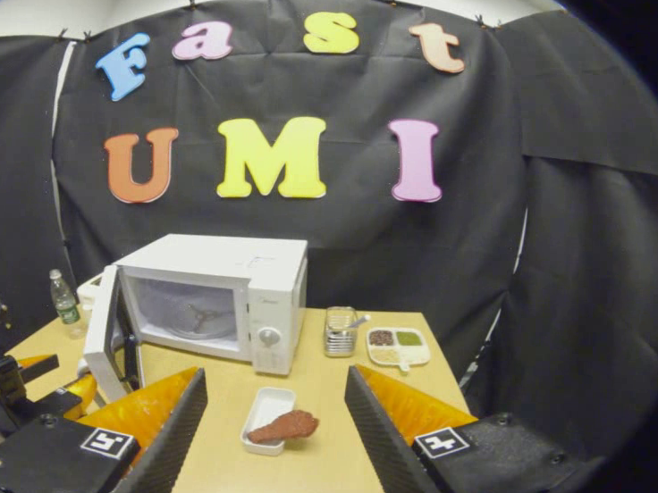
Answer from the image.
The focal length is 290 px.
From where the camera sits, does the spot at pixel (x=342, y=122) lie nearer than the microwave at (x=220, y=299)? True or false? false
